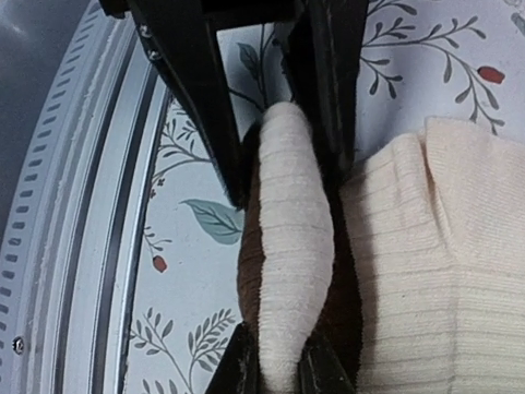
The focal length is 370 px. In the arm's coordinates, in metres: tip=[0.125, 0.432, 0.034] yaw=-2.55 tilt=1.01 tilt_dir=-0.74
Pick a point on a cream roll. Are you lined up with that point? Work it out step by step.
Cream roll: pixel (291, 236)
Going straight down, the gripper lands at: (279, 336)
Error right in the picture ≈ 0.010 m
Error up in the picture ≈ 0.024 m
Picture right, in the arm's axes = (cos(yaw), sin(yaw)) = (cos(-2.55), sin(-2.55)) = (-0.830, -0.558)
Picture up, in the arm's axes = (-sin(yaw), cos(yaw)) = (0.558, -0.830)
Move = error right × picture right + error up × picture up = 0.010 × (-0.830, -0.558) + 0.024 × (0.558, -0.830) = (0.005, -0.026) m
Target = tip + move = (0.125, 0.432) + (0.005, -0.026) = (0.130, 0.406) m
Distance to move = √(0.005² + (-0.026)²) = 0.026 m
Lined up (within 0.02 m)? 0.026 ≥ 0.02, so no
